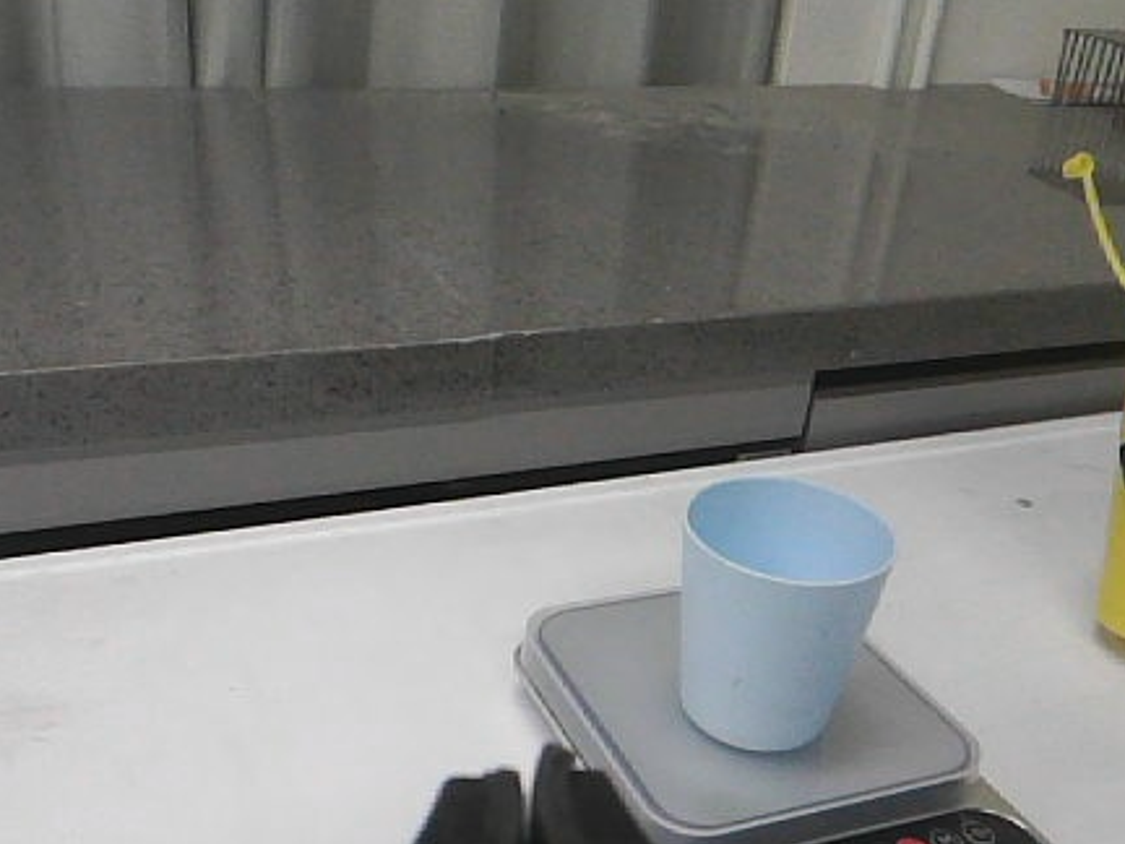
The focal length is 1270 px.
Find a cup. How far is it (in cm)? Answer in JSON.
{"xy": [785, 556], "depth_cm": 49.3}
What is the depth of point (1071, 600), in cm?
65.4
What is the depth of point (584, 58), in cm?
127.2
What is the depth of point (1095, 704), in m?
0.577
